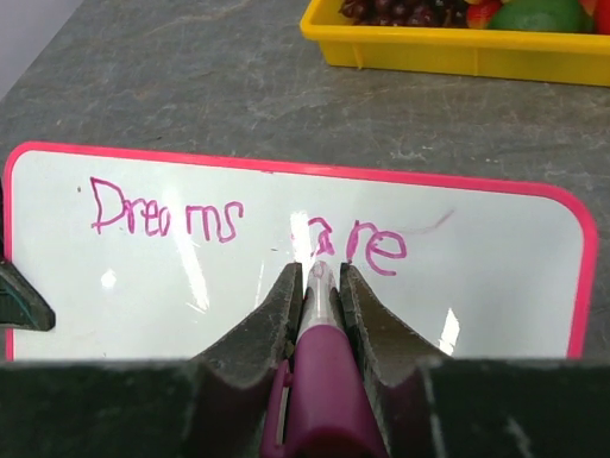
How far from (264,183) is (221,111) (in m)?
0.335

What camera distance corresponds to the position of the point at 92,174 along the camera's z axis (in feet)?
0.950

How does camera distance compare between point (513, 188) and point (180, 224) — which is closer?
point (513, 188)

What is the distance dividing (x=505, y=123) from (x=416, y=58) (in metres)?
0.113

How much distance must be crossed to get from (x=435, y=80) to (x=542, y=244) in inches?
12.63

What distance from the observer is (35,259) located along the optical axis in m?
0.313

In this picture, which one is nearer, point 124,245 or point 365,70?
point 124,245

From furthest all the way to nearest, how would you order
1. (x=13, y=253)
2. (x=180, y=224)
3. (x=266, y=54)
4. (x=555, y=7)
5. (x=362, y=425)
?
(x=266, y=54) > (x=555, y=7) > (x=13, y=253) > (x=180, y=224) > (x=362, y=425)

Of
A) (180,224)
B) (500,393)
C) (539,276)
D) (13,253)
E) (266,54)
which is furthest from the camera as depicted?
(266,54)

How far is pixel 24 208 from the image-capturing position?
0.312 m

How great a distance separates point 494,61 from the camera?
0.432 metres

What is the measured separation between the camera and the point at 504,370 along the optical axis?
34 millimetres

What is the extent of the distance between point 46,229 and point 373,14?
39.4cm

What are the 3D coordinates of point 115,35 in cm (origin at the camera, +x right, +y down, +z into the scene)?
(-28.6, -29.4, 70.7)

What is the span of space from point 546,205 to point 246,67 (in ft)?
1.510

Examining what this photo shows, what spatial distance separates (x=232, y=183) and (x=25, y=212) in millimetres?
155

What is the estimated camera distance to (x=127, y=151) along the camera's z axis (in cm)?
27.7

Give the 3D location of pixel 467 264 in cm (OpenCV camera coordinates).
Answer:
(7.7, 1.7, 21.7)

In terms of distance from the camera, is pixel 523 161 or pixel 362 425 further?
pixel 523 161

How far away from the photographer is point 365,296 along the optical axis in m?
0.115

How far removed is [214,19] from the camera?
650 millimetres

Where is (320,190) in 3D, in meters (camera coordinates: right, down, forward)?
(0.008, -0.020, 0.238)

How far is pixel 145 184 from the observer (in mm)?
276
